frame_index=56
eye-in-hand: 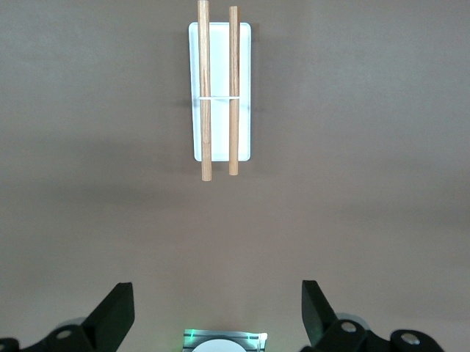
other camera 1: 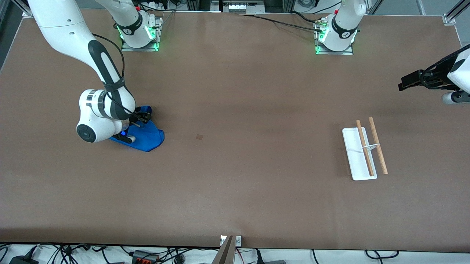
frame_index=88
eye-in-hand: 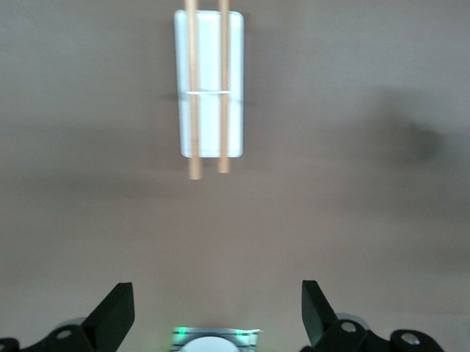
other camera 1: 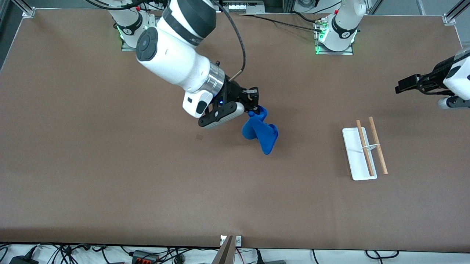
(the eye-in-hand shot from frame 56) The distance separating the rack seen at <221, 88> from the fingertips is 16 in.
